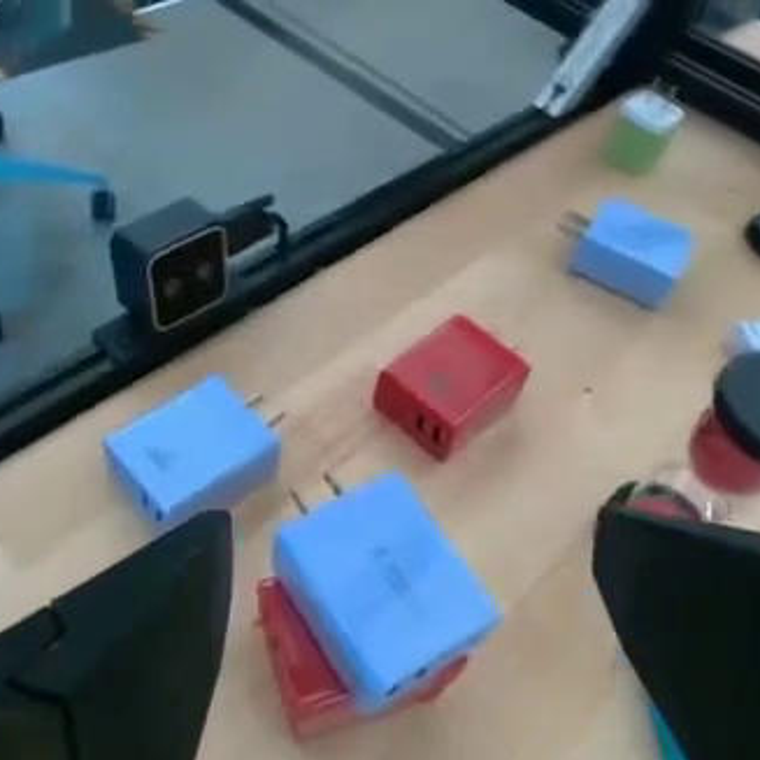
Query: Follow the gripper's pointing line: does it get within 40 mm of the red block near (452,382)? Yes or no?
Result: No
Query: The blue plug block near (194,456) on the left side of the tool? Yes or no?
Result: Yes
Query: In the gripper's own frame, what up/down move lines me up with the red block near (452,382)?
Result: Down: 48 mm
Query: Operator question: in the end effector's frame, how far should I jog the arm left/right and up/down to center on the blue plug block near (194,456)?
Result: Left: 73 mm; down: 63 mm
